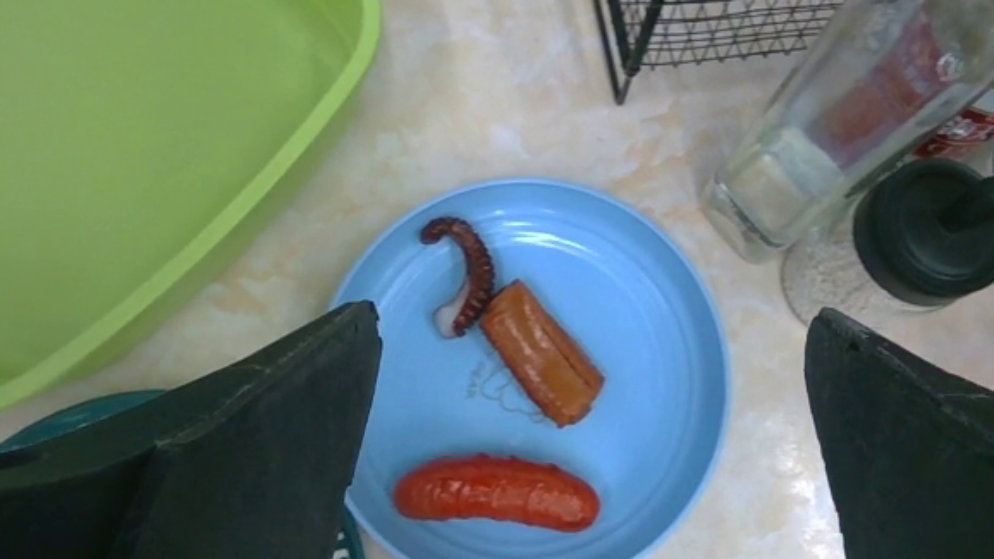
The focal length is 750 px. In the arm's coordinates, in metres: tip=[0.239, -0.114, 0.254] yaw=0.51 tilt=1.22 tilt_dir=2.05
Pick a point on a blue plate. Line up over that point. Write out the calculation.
Blue plate: pixel (611, 277)
Spot straight below the gripper: (534, 432)
Error right in the picture ≈ 0.038 m
Error up in the picture ≈ 0.081 m
Picture right, in the arm's axes = (cos(yaw), sin(yaw)) = (cos(0.51), sin(0.51)) = (0.873, 0.488)
Picture up, in the arm's axes = (-sin(yaw), cos(yaw)) = (-0.488, 0.873)
Move = error right × picture right + error up × picture up = 0.038 × (0.873, 0.488) + 0.081 × (-0.488, 0.873) = (-0.006, 0.089) m
New position = tip + move = (0.239, -0.114) + (-0.006, 0.089) = (0.233, -0.025) m
Distance to move = √((-0.006)² + 0.089²) = 0.089 m
Lined up already (within 0.02 m)? 0.089 ≥ 0.02, so no
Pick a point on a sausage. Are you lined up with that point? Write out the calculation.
Sausage: pixel (509, 489)
Spot straight below the gripper: (534, 432)
Error right in the picture ≈ -0.012 m
Error up in the picture ≈ -0.027 m
Picture right, in the arm's axes = (cos(yaw), sin(yaw)) = (cos(0.51), sin(0.51)) = (0.873, 0.488)
Picture up, in the arm's axes = (-sin(yaw), cos(yaw)) = (-0.488, 0.873)
Move = error right × picture right + error up × picture up = -0.012 × (0.873, 0.488) + (-0.027) × (-0.488, 0.873) = (0.003, -0.029) m
New position = tip + move = (0.239, -0.114) + (0.003, -0.029) = (0.242, -0.143) m
Distance to move = √(0.003² + (-0.029)²) = 0.029 m
Lined up (within 0.02 m)? 0.029 ≥ 0.02, so no
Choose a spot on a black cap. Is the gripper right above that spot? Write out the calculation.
Black cap: pixel (929, 226)
Spot straight below the gripper: (534, 432)
Error right in the picture ≈ 0.157 m
Error up in the picture ≈ 0.076 m
Picture right, in the arm's axes = (cos(yaw), sin(yaw)) = (cos(0.51), sin(0.51)) = (0.873, 0.488)
Picture up, in the arm's axes = (-sin(yaw), cos(yaw)) = (-0.488, 0.873)
Move = error right × picture right + error up × picture up = 0.157 × (0.873, 0.488) + 0.076 × (-0.488, 0.873) = (0.100, 0.143) m
New position = tip + move = (0.239, -0.114) + (0.100, 0.143) = (0.339, 0.029) m
Distance to move = √(0.100² + 0.143²) = 0.174 m
Lined up (within 0.02 m)? 0.174 ≥ 0.02, so no
